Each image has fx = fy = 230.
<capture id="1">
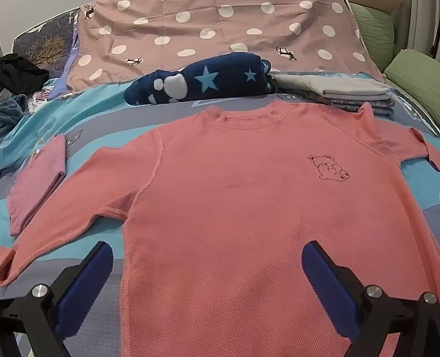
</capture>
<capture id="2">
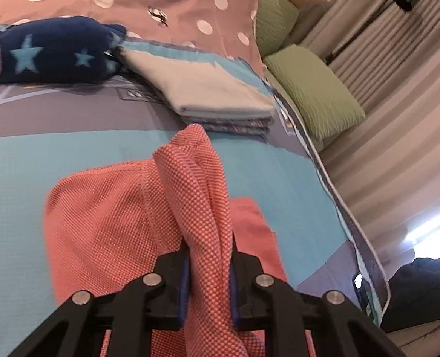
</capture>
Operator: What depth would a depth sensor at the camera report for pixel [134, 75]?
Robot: Approx. 35.0cm
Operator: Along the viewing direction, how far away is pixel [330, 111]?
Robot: Approx. 89.6cm
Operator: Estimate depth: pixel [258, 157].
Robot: Approx. 39.0cm
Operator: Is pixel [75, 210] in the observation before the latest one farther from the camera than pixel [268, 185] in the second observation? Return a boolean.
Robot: False
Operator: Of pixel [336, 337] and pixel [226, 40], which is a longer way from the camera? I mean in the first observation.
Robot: Pixel [226, 40]
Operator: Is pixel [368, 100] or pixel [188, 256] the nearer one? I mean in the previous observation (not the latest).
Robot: Pixel [188, 256]
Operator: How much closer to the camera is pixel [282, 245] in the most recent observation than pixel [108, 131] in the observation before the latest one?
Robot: 10.3cm
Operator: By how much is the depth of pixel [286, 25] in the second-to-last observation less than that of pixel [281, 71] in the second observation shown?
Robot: 19.2cm
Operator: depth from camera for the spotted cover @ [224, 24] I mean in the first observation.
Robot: Approx. 87.6cm
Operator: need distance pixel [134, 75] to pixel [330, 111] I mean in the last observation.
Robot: Approx. 84.1cm
